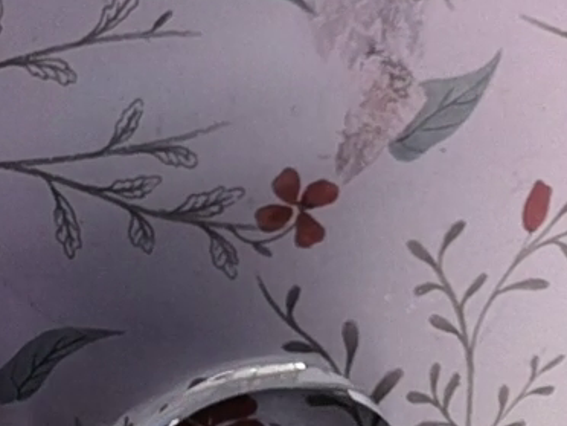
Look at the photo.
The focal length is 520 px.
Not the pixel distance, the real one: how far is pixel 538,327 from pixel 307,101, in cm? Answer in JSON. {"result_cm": 7.6}
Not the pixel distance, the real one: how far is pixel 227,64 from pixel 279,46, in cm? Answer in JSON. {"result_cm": 1.0}
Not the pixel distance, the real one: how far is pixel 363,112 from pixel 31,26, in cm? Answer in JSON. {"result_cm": 6.3}
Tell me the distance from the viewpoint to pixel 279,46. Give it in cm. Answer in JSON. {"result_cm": 9.0}
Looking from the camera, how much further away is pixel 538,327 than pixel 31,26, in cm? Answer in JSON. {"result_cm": 3.2}
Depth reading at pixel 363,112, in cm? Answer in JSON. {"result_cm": 9.5}
